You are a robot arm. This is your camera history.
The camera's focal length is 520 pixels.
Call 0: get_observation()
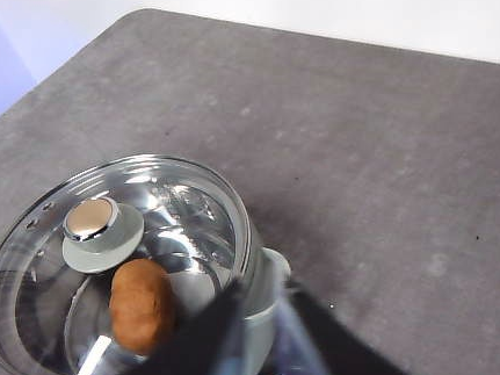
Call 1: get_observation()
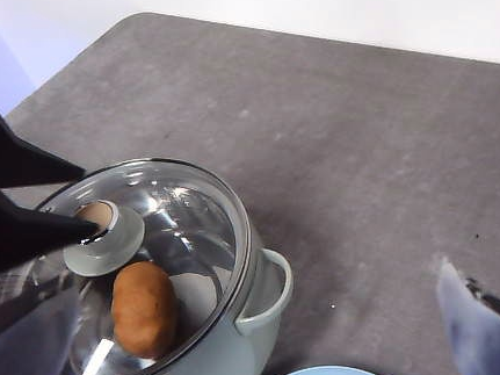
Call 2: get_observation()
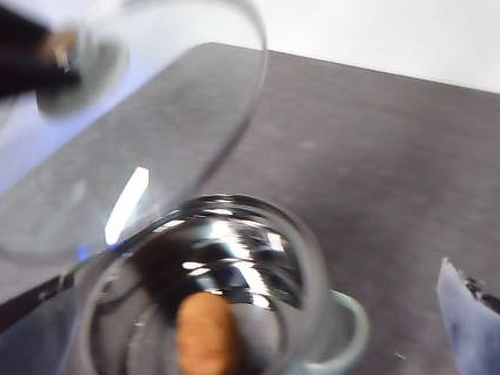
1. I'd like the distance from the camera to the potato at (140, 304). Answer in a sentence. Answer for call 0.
Its depth is about 46.7 centimeters.
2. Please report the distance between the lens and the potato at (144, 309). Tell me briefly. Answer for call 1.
46.9 centimeters, roughly.
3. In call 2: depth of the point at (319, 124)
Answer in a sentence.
The camera is 81.0 centimeters from the point at (319, 124).
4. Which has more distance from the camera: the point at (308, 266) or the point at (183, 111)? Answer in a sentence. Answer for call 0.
The point at (183, 111) is deeper.
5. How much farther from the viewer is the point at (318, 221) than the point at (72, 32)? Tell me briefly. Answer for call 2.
34.2 centimeters behind.
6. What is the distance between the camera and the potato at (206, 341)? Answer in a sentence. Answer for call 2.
That's 46.1 centimeters.
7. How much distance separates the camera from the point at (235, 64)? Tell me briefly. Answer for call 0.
Roughly 87.3 centimeters.
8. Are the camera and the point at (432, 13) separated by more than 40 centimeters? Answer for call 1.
yes
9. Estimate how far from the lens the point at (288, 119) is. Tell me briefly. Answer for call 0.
75.0 centimeters or so.
